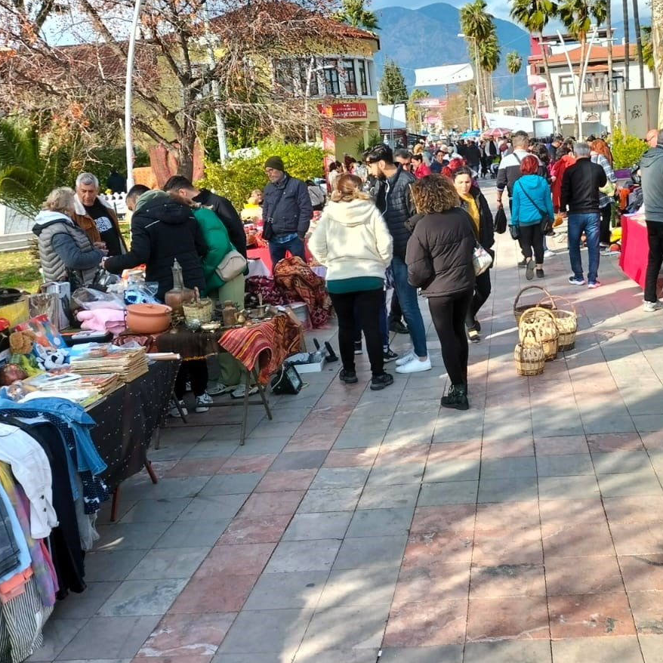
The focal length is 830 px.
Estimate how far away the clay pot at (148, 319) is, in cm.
578.5
